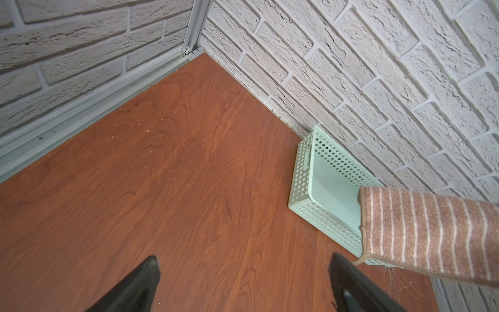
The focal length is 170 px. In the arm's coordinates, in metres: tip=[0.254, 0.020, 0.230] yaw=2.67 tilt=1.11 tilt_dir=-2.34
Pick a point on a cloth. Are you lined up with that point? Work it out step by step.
Cloth: at (434, 234)
Spot straight below the gripper: (169, 269)
Offset right in the image ≈ 0.344 m
Offset up in the image ≈ 0.042 m
Image right, in the arm's axes = (cos(yaw), sin(yaw)) = (cos(2.67), sin(2.67)) = (-0.891, 0.454)
Image up, in the arm's axes = (-sin(yaw), cos(yaw)) = (-0.454, -0.891)
Move = offset right · image right + offset up · image up = 0.344 · (-0.891, 0.454) + 0.042 · (-0.454, -0.891) = (-0.326, 0.119) m
Target = tip + move = (0.254, 0.020) + (-0.326, 0.119) = (-0.072, 0.139) m
Distance to move = √((-0.326)² + 0.119²) = 0.347 m
Lined up (within 0.02 m)? 0.347 ≥ 0.02, so no
